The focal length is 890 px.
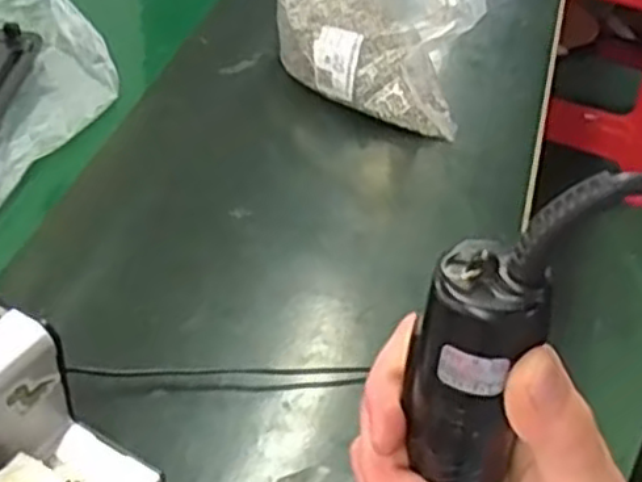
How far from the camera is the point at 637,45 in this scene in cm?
178.8

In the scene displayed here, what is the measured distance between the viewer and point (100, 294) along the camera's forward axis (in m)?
0.590

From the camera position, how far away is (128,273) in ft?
1.997

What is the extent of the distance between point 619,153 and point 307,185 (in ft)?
3.735

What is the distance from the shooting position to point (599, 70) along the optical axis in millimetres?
1821

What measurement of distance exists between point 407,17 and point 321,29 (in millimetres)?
74

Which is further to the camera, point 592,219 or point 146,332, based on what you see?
point 592,219

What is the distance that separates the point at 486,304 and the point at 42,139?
0.512 meters

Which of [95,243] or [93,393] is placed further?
[95,243]

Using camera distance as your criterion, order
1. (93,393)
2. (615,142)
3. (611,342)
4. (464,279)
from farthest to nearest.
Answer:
(615,142)
(611,342)
(93,393)
(464,279)

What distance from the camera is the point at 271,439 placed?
1.725ft

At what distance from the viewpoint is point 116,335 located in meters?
0.565

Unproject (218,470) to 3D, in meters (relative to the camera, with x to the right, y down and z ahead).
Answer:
(-0.059, 0.132, 0.515)

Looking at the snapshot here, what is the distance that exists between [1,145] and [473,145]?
0.373 meters

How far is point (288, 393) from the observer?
54.5cm

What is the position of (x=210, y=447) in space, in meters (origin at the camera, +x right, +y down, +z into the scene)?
(-0.064, 0.121, 0.525)

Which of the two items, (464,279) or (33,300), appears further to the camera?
(33,300)

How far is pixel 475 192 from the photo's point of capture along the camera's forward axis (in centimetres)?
70.1

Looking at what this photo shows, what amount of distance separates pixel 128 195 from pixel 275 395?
214 millimetres

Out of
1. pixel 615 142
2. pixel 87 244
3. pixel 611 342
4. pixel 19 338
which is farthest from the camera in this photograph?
pixel 615 142

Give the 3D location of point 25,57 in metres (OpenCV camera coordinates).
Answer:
(-0.256, -0.159, 0.788)

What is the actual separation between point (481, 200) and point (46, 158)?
337 millimetres

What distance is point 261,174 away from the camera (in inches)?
27.80
